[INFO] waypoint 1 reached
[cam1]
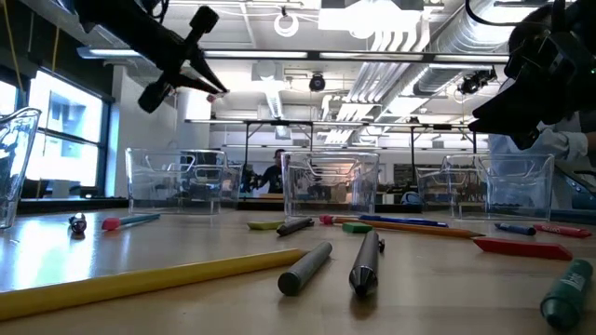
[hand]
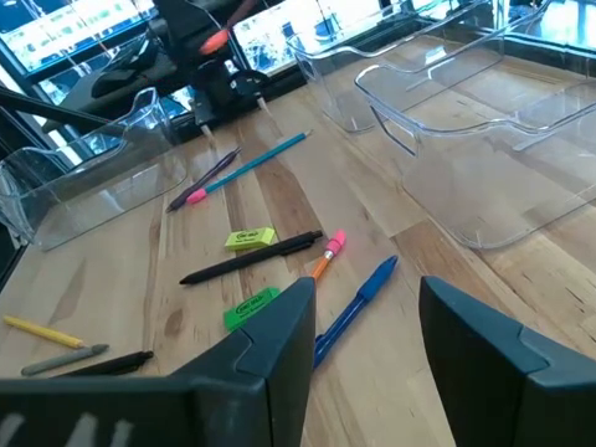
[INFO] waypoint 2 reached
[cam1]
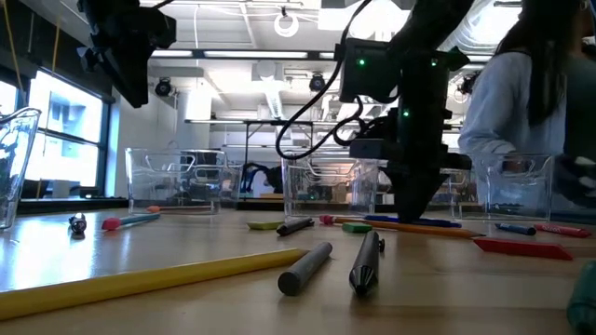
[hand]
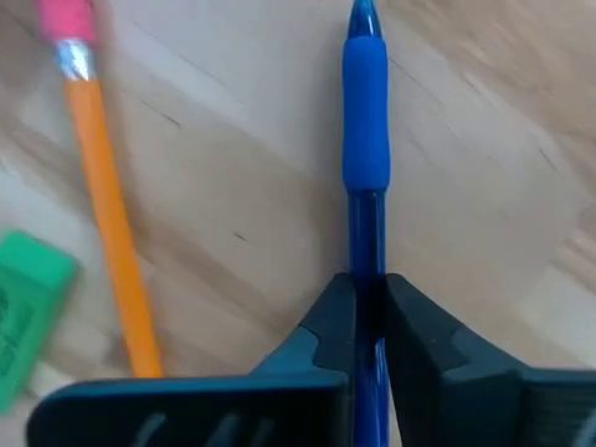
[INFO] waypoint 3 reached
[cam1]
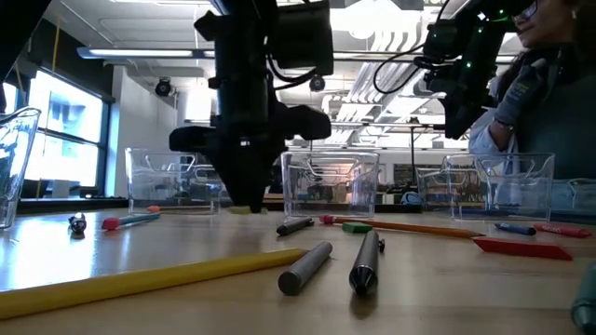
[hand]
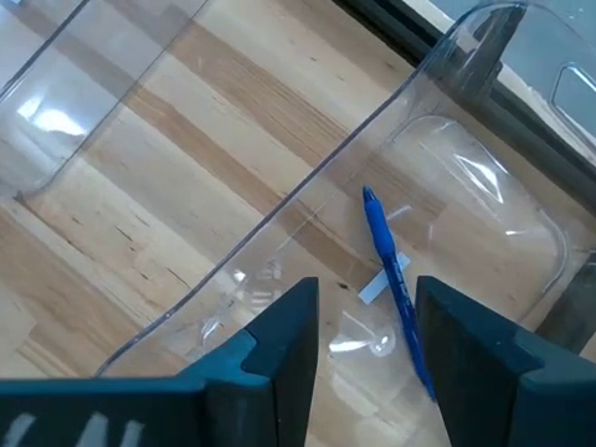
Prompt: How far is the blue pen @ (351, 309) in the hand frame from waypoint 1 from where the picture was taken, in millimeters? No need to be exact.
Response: about 281 millimeters

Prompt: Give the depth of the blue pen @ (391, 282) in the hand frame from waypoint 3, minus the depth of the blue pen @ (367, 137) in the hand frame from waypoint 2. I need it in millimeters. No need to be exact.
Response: 166 millimeters

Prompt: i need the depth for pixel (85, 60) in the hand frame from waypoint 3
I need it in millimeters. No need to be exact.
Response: about 271 millimeters

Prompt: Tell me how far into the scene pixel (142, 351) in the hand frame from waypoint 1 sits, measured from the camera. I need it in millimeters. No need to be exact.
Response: about 335 millimeters

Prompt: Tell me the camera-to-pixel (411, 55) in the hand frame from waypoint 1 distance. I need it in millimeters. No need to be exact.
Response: about 620 millimeters

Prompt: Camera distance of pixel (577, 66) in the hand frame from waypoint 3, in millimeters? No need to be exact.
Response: about 168 millimeters

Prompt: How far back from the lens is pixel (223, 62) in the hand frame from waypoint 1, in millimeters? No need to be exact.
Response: about 691 millimeters

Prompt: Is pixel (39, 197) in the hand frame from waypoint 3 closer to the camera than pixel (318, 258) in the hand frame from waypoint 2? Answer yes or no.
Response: no

